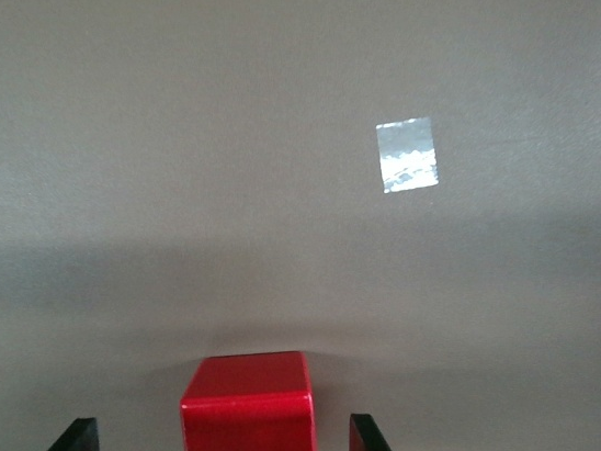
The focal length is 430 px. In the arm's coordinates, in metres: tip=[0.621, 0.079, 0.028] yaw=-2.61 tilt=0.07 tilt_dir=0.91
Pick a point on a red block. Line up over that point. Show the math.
Red block: at (246, 406)
Going straight down, the gripper lands at: (226, 424)
Gap right in the image ≈ 0.008 m
Gap up in the image ≈ 0.010 m
Image right, in the arm's axes = (cos(yaw), sin(yaw)) = (cos(-2.61), sin(-2.61)) = (-0.862, -0.507)
Image up, in the arm's axes = (-sin(yaw), cos(yaw)) = (0.507, -0.862)
Move = gap right × image right + gap up × image up = 0.008 × (-0.862, -0.507) + 0.010 × (0.507, -0.862) = (-0.002, -0.013) m
New position = tip + move = (0.621, 0.079) + (-0.002, -0.013) = (0.619, 0.066) m
Distance to move = √((-0.002)² + (-0.013)²) = 0.013 m
Lined up already (within 0.02 m)? 0.013 < 0.02, so yes
